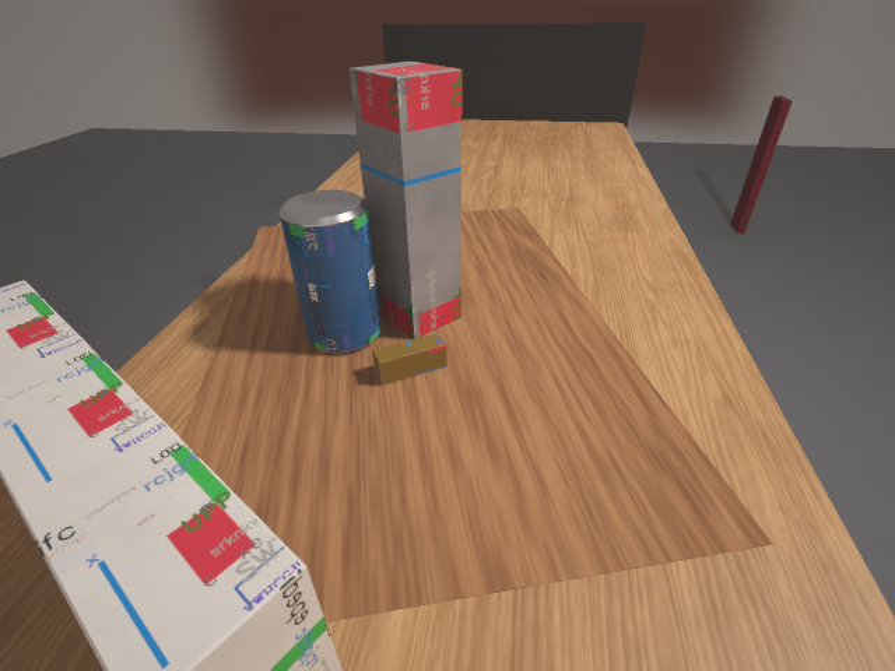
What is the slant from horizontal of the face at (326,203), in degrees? roughly 0°
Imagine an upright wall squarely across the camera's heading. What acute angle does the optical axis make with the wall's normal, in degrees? roughly 36°
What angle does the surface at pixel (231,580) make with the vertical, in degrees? roughly 90°
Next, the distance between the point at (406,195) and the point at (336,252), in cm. roughly 7 cm
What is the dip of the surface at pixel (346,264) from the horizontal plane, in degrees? roughly 90°
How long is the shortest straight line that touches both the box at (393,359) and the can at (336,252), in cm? roughly 3 cm
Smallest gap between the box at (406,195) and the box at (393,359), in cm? roughly 3 cm
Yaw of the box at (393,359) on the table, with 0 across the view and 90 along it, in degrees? roughly 24°
